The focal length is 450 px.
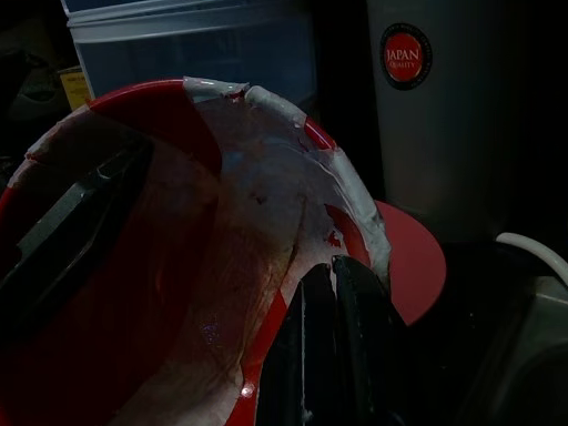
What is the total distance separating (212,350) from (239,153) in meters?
0.081

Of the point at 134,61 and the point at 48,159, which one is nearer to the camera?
the point at 48,159

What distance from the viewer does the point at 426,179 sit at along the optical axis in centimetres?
35.7

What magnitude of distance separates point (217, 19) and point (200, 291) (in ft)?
0.842

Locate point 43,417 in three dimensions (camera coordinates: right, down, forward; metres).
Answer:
(-0.080, 0.069, 0.152)

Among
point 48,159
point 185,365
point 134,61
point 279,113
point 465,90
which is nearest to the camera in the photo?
point 279,113

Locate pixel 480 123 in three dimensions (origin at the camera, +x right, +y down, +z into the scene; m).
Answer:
(0.147, -0.067, 0.324)

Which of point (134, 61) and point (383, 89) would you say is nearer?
point (383, 89)

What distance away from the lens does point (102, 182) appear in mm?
140

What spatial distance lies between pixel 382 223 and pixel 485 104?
10.05 inches

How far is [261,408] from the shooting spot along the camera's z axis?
70mm

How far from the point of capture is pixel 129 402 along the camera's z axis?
6.70 inches

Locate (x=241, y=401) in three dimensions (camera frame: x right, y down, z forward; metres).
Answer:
(-0.016, 0.070, 0.166)

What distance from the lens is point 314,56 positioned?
1.506ft

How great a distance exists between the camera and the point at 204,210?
0.175 m

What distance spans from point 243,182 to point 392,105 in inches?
8.95

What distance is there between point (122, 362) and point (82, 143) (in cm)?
8.4

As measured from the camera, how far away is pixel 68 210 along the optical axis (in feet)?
0.446

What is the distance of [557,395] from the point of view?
1.005 ft

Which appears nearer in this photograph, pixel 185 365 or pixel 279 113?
pixel 279 113

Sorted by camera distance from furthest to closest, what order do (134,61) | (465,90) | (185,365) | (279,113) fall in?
1. (134,61)
2. (465,90)
3. (185,365)
4. (279,113)

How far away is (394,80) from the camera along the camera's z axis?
338 millimetres
